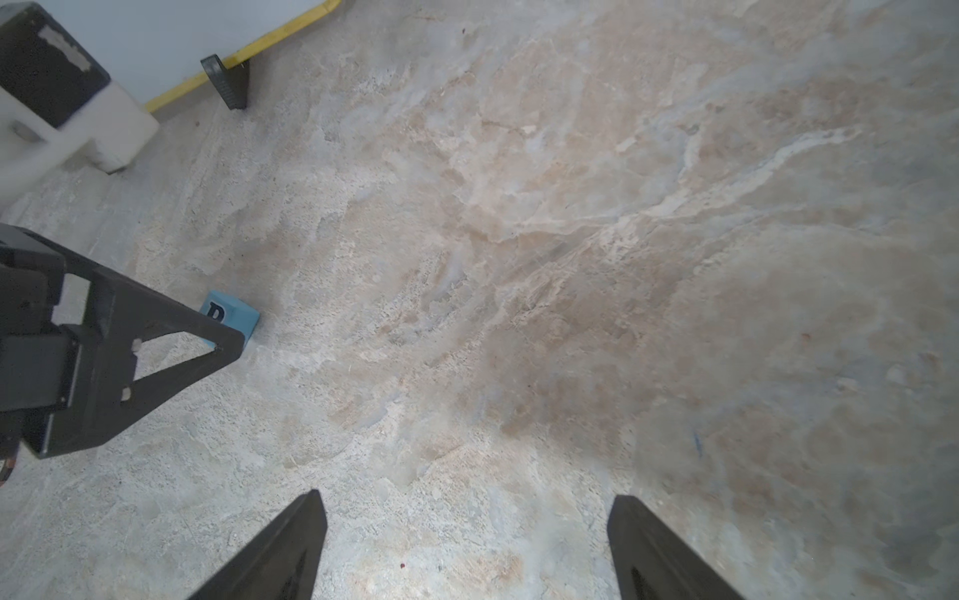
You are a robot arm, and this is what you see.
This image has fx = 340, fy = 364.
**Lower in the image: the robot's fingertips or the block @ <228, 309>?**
In the image, the robot's fingertips appear lower than the block @ <228, 309>.

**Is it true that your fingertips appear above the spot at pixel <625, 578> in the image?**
Yes.

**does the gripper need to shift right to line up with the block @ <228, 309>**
No

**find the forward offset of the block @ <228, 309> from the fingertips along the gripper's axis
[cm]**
That'd be 13 cm.

